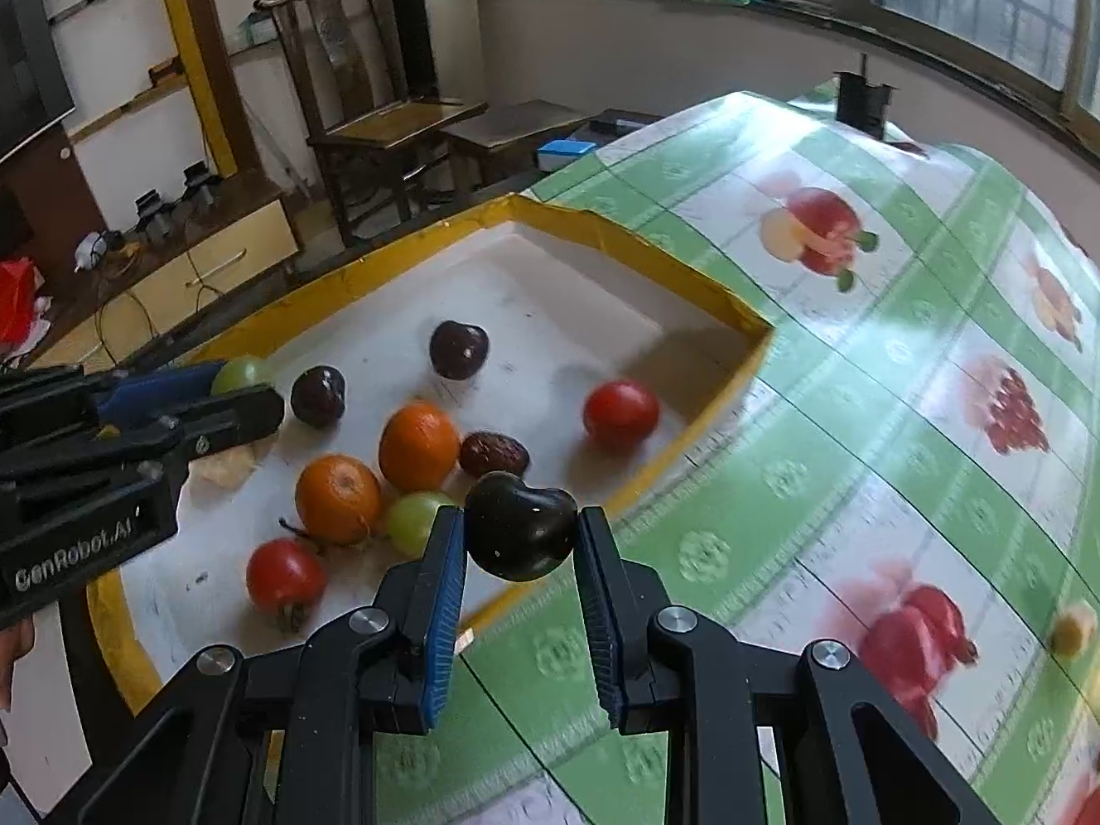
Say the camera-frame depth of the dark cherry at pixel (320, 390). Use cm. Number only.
23.0
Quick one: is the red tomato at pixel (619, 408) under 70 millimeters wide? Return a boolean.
true
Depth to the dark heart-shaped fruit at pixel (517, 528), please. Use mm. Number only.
111
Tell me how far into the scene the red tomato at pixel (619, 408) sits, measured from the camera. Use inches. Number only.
8.1
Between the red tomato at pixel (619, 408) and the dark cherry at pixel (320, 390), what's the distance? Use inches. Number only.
5.4
